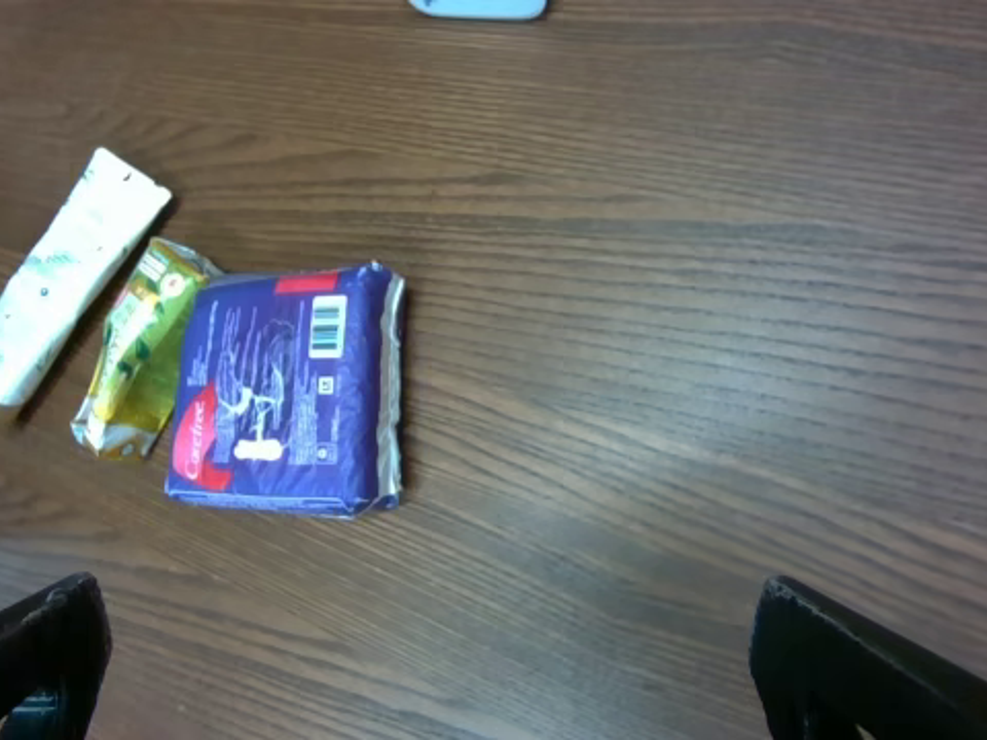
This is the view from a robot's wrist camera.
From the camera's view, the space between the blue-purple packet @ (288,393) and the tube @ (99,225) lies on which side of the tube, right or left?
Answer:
right
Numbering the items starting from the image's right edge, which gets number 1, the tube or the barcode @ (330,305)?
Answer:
the barcode
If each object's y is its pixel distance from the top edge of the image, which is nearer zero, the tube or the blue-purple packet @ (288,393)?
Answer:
the tube
